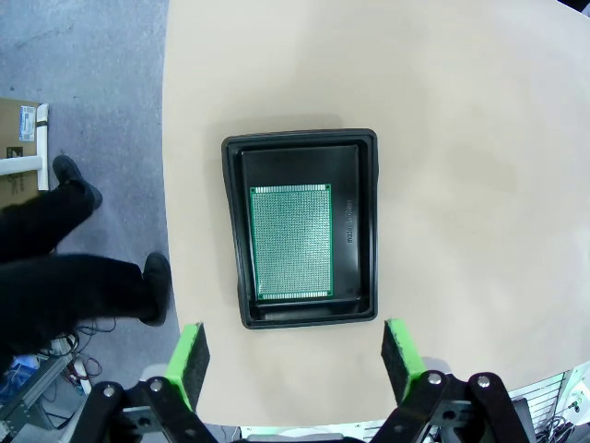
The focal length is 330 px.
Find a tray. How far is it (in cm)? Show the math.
Pixel: (367, 231)
Opposite edges: (233, 233), (376, 223)
Size in pixels = sqrt((376 - 233)^2 + (233 - 223)^2) = 143 px
Physical size: about 13.1 cm
Depth = focal length * physical size / size in pixels = 330 * 13.1 / 143 = 30.2 cm
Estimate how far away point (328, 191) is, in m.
0.32
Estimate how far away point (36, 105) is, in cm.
102.9
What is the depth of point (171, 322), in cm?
131.1
